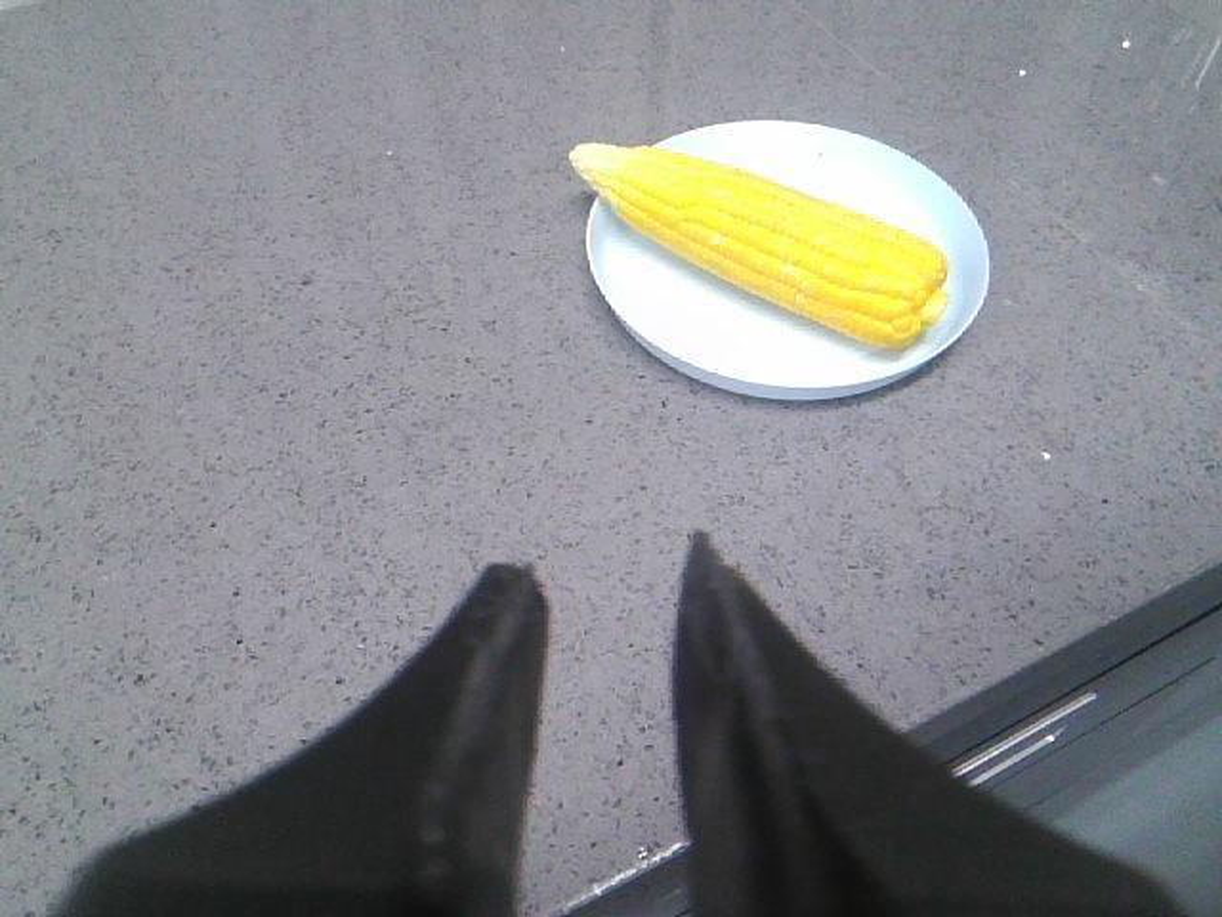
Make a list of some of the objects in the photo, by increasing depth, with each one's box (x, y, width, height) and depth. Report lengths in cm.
yellow corn cob: [569, 143, 378, 205], 38.3 cm
white plate: [586, 120, 403, 279], 41.4 cm

